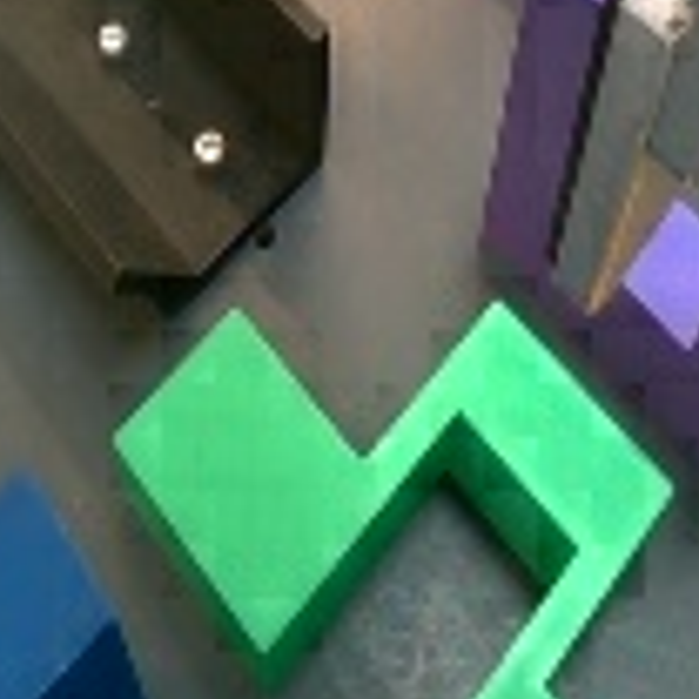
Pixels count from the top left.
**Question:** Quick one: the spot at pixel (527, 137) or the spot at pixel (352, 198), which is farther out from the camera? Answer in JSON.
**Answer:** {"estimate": "spot at pixel (352, 198)"}

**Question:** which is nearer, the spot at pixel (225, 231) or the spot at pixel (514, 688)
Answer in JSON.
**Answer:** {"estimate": "spot at pixel (514, 688)"}

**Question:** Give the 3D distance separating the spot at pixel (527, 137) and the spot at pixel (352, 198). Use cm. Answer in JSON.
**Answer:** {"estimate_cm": 7.0}

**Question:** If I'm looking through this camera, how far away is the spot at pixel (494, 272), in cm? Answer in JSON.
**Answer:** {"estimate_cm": 33.6}

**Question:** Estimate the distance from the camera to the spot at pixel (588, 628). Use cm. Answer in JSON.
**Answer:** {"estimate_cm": 29.5}

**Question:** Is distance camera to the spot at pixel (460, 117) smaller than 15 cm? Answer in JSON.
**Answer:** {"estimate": false}

